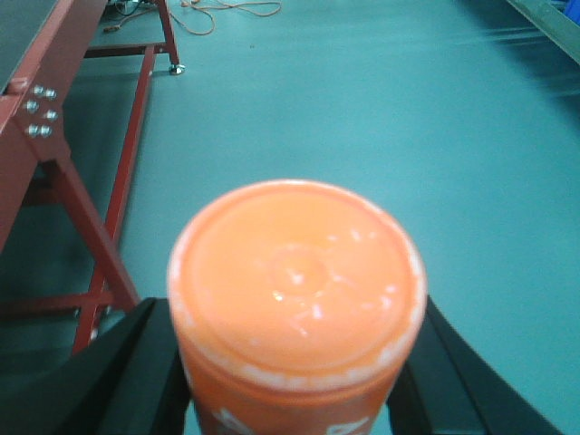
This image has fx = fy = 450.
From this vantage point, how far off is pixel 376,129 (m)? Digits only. 1.838
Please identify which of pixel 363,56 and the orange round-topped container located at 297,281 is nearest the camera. orange round-topped container located at 297,281
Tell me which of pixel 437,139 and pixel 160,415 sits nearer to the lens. pixel 160,415
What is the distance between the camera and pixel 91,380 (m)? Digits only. 0.082
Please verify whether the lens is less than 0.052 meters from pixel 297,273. nope
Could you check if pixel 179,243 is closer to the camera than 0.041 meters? nope
